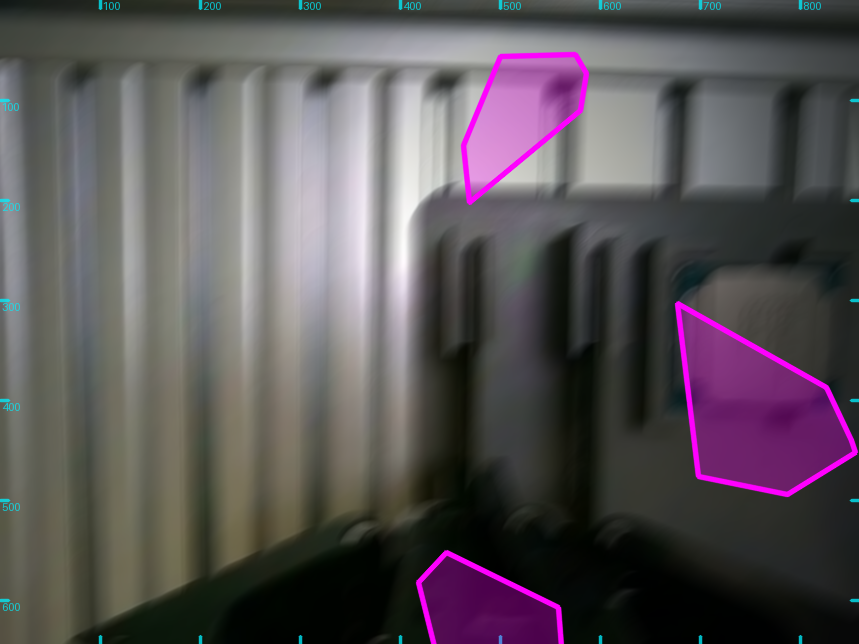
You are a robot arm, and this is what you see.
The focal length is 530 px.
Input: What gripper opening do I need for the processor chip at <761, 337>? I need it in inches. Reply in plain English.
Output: The processor chip at <761, 337> is approximately 1.5 inches in width.
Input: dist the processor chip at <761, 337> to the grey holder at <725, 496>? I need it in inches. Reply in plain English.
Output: The direct distance between the processor chip at <761, 337> and the grey holder at <725, 496> works out to 2.2 inches.
